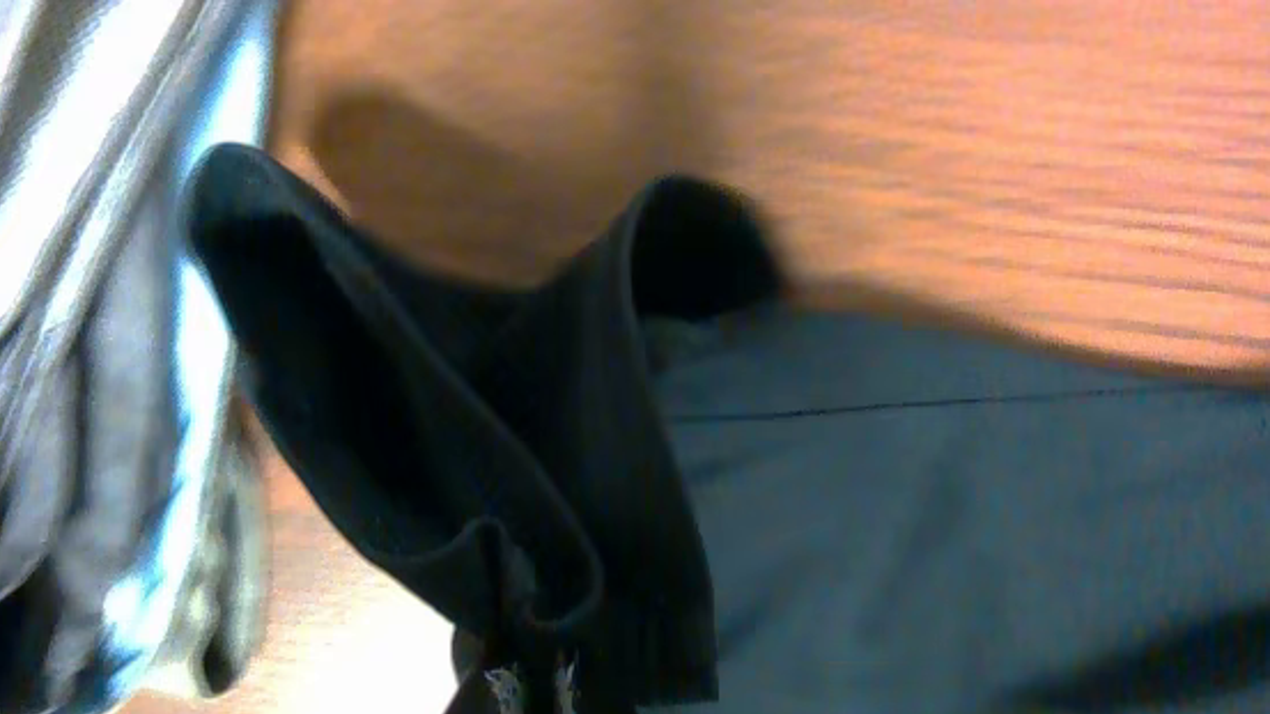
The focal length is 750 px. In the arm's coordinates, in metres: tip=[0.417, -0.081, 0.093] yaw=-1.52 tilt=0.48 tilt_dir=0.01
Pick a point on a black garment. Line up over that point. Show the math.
Black garment: pixel (981, 506)
Going straight down, the gripper lands at: (529, 551)
Offset right in the picture ≈ 0.116 m
Offset up in the picture ≈ 0.012 m
Picture right, in the arm's axes = (cos(yaw), sin(yaw)) = (cos(-1.52), sin(-1.52)) = (0.051, -0.999)
Picture up, in the arm's axes = (-sin(yaw), cos(yaw)) = (0.999, 0.051)
Move = offset right · picture right + offset up · picture up = 0.116 · (0.051, -0.999) + 0.012 · (0.999, 0.051) = (0.018, -0.115) m
Target = tip + move = (0.417, -0.081) + (0.018, -0.115) = (0.435, -0.196) m
Length of the move = √(0.018² + (-0.115)²) = 0.116 m
Lined up before the move (within 0.02 m)? 0.116 ≥ 0.02, so no
